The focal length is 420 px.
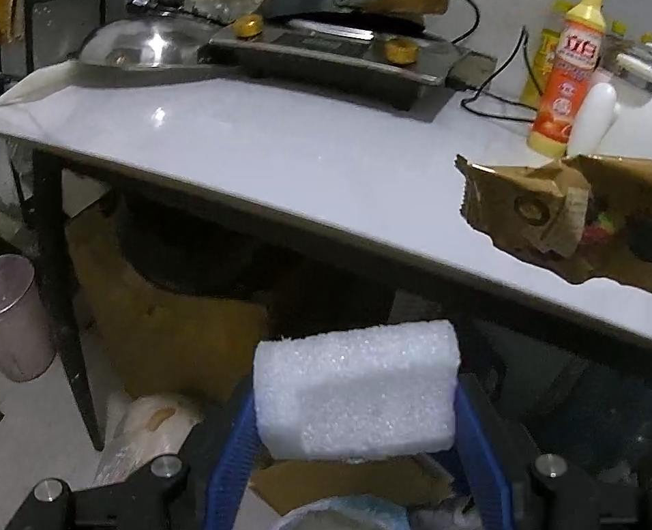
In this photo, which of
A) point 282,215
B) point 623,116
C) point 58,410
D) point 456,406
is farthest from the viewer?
point 58,410

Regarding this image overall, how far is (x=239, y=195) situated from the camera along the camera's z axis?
0.951ft

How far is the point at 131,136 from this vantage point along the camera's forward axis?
1.199 ft

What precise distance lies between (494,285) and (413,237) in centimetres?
6.2

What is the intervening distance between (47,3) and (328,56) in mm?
865

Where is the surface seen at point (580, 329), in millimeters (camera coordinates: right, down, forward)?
(169, 43, 240)

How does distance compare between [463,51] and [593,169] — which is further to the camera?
[463,51]

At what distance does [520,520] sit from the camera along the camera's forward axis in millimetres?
61

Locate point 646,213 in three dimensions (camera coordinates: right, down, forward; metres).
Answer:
(0.145, -0.025, 0.149)

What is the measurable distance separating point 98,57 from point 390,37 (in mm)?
429

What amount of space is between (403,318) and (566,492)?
2.216ft

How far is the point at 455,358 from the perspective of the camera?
108 mm

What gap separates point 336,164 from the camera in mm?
351

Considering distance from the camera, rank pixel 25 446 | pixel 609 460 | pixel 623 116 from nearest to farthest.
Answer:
pixel 623 116
pixel 609 460
pixel 25 446

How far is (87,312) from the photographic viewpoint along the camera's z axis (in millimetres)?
1108

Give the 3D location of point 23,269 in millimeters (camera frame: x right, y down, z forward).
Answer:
(-778, 6, 869)

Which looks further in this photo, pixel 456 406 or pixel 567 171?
pixel 567 171

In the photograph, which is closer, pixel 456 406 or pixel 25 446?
pixel 456 406

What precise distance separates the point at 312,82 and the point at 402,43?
0.153 meters

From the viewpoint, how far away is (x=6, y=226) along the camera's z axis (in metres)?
0.927

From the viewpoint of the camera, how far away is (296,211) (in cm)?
28.0

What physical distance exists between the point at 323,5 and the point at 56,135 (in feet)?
1.373

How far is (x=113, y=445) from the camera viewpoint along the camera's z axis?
60.5 centimetres
